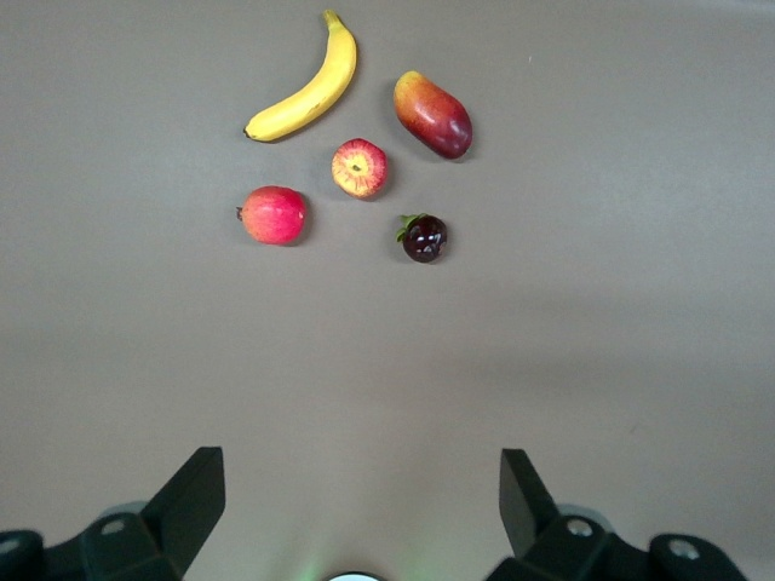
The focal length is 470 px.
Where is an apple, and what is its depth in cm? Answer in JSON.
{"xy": [360, 166], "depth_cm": 57.1}
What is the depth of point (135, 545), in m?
0.097
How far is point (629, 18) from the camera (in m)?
0.588
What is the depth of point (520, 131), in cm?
61.5
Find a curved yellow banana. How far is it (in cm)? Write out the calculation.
Position in the image: (308, 86)
Edge pixels: (273, 141), (349, 30)
Span in the image = √((349 - 273)² + (141 - 30)²) = 135 px
Real span ≈ 16.8 cm
Depth = focal length · real span / span in the image = 470 · 16.8 / 135 = 58.5 cm
